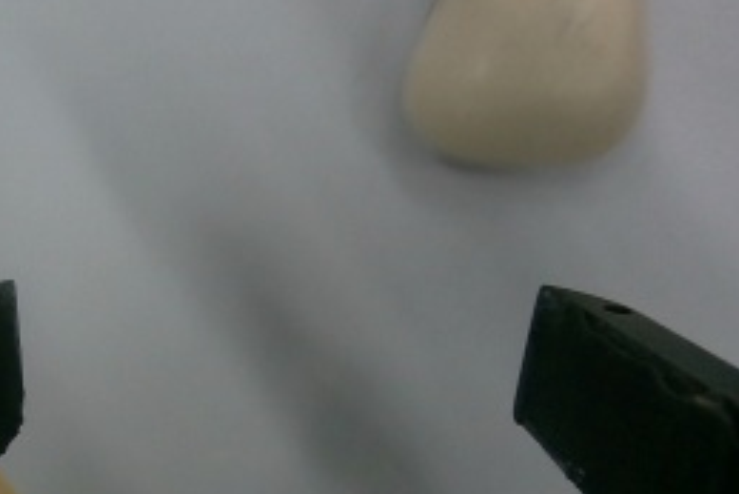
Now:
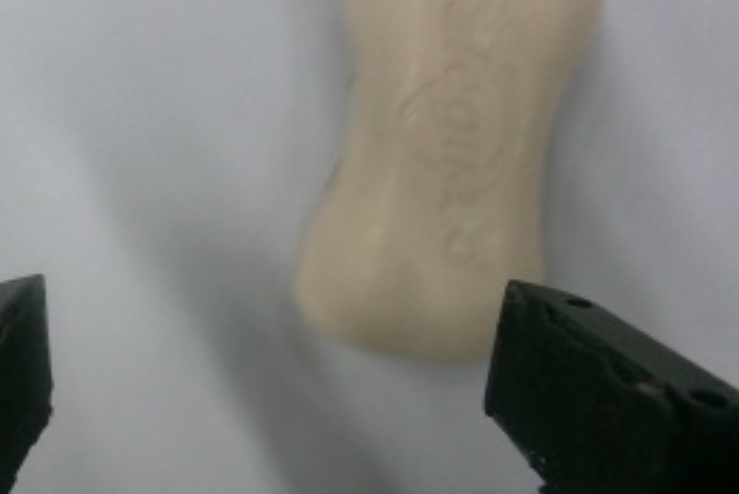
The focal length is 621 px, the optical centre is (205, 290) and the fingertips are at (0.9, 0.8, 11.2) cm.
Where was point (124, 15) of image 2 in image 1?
out of view
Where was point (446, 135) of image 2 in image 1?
out of view
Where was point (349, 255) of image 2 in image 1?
[460, 59]
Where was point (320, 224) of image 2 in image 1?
[425, 41]
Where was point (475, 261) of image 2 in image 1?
[588, 46]
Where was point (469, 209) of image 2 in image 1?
[579, 0]
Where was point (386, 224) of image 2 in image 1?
[502, 15]
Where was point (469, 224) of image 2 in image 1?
[580, 14]
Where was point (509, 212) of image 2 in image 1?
[618, 1]
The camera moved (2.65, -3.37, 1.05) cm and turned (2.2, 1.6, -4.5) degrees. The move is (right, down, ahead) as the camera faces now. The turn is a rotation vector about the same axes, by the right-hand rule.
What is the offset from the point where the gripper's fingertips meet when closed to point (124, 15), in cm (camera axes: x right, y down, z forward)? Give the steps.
Match in image 1: out of view, so can't triangulate
Depth by eye ≈ 15.0 cm
Right of the camera = (x - centre x) × depth / focal length = (124 - 205) × 15.0 / 621 = -2.0 cm
Down from the camera = (y - centre y) × depth / focal length = (15 - 290) × 15.0 / 621 = -6.6 cm
Offset = (right, down, depth) - fingertips = (-2.0, -6.6, 15.0) - (0.9, 0.8, 11.2) = (-2.9, -7.4, 3.8) cm
If I closed now, would that point be between the fingertips? no
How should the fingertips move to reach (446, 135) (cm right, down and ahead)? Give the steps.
Match in image 1: out of view, so can't triangulate
Depth by eye ≈ 11.9 cm
Right of the camera = (x - centre x) × depth / focal length = (446 - 205) × 11.9 / 621 = 4.6 cm
Down from the camera = (y - centre y) × depth / focal length = (135 - 290) × 11.9 / 621 = -3.0 cm
Offset = (right, down, depth) - fingertips = (4.6, -3.0, 11.9) - (0.9, 0.8, 11.2) = (3.7, -3.8, 0.7) cm
If I closed now, would that point be between the fingertips? no
